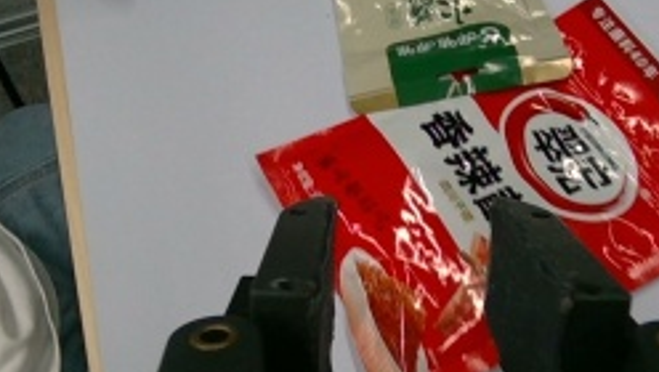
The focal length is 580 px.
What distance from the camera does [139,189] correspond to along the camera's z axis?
336 millimetres

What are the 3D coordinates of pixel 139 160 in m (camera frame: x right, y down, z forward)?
(-0.111, -0.015, 0.344)

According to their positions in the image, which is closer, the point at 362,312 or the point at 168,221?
the point at 362,312

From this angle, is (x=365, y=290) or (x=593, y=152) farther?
(x=593, y=152)

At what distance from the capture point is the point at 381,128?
1.058ft

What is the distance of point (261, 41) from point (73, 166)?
139 mm

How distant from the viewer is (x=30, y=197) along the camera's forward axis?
466 millimetres

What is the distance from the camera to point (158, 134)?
13.83 inches

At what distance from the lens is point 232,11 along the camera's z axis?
1.270 feet

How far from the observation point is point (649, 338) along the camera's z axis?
2.62 inches

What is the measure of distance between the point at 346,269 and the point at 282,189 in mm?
57

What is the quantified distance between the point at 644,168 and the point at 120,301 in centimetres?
28.7

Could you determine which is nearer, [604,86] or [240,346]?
[240,346]

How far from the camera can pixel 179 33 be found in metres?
0.385

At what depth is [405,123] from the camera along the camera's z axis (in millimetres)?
323

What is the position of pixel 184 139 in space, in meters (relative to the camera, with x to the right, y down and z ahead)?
(-0.085, -0.027, 0.347)

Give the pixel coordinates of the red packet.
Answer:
(591, 166)

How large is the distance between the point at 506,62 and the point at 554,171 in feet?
0.230
